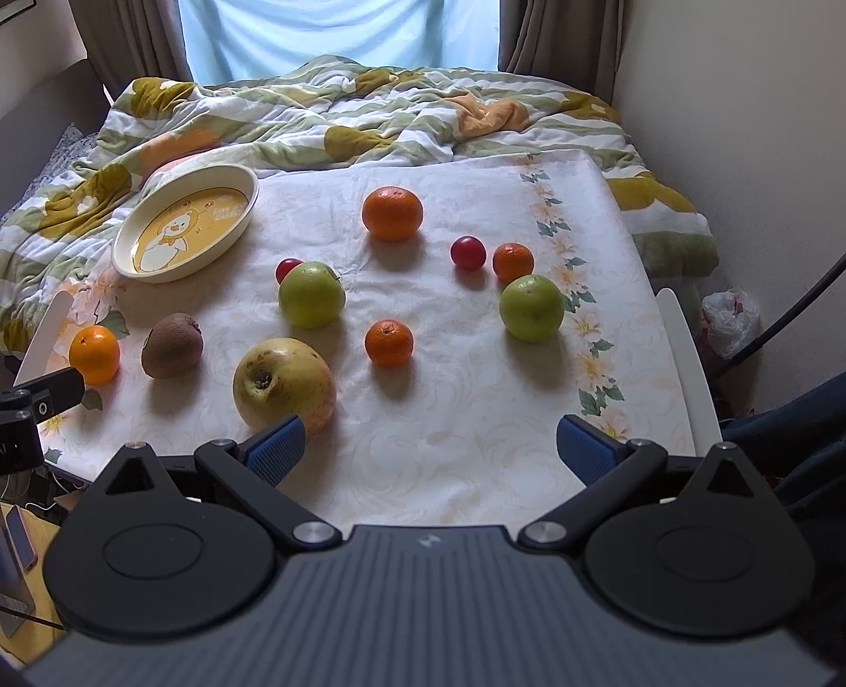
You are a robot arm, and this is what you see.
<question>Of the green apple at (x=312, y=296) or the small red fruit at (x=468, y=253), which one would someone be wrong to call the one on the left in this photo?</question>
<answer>the small red fruit</answer>
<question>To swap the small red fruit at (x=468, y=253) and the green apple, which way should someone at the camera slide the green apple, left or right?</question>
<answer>right</answer>
